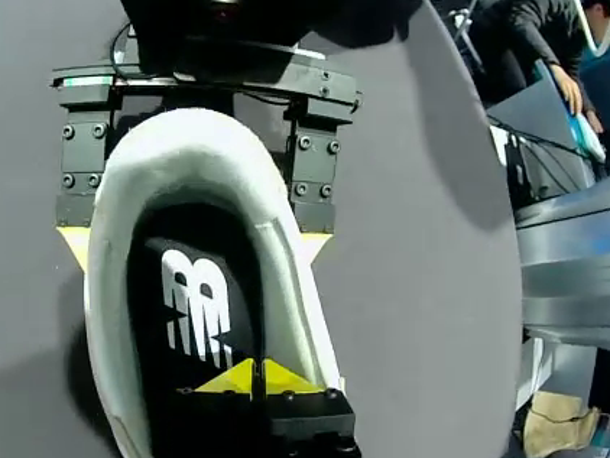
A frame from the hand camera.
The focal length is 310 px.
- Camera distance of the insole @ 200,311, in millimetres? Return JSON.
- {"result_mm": 125}
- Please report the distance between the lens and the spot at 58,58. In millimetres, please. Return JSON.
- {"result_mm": 148}
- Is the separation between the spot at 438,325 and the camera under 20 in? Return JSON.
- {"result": true}
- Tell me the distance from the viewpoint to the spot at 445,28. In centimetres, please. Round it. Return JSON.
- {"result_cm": 34}
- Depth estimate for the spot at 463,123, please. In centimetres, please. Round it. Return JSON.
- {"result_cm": 30}
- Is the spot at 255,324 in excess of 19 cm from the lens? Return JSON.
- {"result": false}
